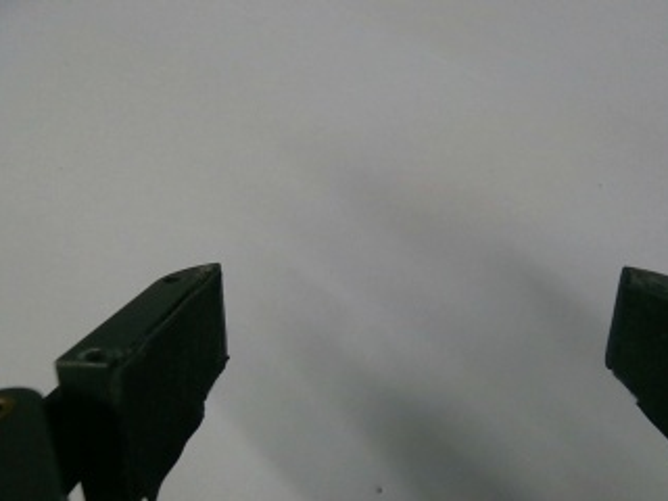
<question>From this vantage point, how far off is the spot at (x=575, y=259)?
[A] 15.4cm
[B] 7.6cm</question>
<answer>[A]</answer>
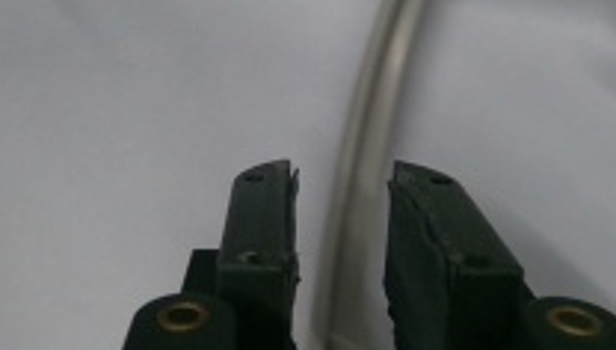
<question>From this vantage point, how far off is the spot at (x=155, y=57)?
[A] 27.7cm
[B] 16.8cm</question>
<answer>[B]</answer>
